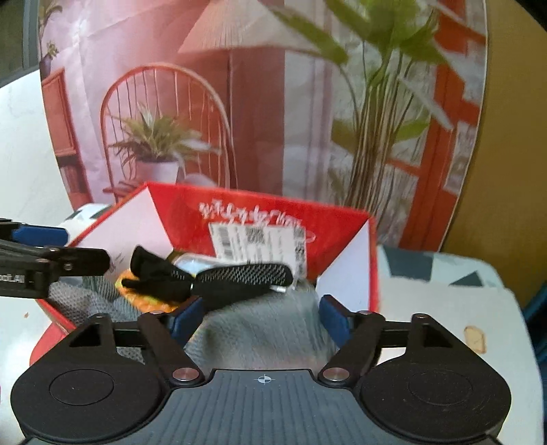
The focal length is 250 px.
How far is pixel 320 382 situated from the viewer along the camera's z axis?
0.179 feet

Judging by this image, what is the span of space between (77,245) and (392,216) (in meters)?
0.566

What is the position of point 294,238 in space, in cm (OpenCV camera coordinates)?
(3.8, 0.0, 31.2)

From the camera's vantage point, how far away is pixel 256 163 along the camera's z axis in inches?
21.38

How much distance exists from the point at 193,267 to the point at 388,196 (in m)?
0.407

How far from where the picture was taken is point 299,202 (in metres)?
0.285

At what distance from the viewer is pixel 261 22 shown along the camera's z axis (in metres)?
0.350

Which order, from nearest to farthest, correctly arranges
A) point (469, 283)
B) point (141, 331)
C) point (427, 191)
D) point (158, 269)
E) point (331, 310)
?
point (141, 331), point (331, 310), point (158, 269), point (469, 283), point (427, 191)

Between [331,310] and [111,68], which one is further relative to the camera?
[111,68]

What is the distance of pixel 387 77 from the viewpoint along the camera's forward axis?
1.158ft

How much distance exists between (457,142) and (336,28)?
0.316 metres

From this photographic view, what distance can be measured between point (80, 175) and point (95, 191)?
0.300 ft

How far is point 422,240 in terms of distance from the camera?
0.508m

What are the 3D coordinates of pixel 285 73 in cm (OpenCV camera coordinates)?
(4.2, -31.1, 40.8)

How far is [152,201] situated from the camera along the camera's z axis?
353 millimetres

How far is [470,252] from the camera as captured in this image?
0.455 m

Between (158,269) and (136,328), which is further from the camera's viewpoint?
(158,269)
